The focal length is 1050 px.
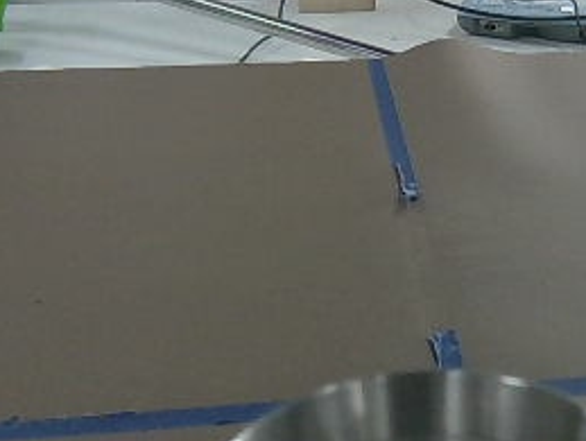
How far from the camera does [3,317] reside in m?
0.40

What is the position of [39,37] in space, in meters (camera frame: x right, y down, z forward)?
(-0.275, -0.202, 1.219)

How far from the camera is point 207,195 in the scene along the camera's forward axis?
49.3 centimetres

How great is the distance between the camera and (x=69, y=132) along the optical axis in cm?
58.8

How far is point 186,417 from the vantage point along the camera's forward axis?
1.084 feet

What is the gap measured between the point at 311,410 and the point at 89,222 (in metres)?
0.36

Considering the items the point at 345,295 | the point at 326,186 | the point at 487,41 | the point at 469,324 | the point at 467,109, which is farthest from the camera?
the point at 487,41

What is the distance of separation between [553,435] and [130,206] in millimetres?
383

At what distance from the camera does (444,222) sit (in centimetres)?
44.9

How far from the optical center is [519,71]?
651 millimetres

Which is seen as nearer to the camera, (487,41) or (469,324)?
(469,324)

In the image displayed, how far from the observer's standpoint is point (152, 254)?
0.44 m

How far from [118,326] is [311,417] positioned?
0.885ft

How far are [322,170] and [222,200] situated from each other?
5.4 centimetres

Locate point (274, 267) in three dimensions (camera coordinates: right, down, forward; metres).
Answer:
(-0.007, 0.019, 0.420)

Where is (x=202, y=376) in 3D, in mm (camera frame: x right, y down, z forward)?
(-29, 51, 352)

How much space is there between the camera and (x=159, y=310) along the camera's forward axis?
1.297 feet

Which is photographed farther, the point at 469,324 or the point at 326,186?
the point at 326,186

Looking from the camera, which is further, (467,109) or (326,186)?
(467,109)

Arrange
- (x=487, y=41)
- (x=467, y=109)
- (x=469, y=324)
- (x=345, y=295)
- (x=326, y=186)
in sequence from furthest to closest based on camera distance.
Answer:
1. (x=487, y=41)
2. (x=467, y=109)
3. (x=326, y=186)
4. (x=345, y=295)
5. (x=469, y=324)

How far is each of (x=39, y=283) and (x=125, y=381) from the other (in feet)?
0.28

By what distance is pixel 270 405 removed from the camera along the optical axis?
0.33 metres

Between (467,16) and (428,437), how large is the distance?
107.5cm
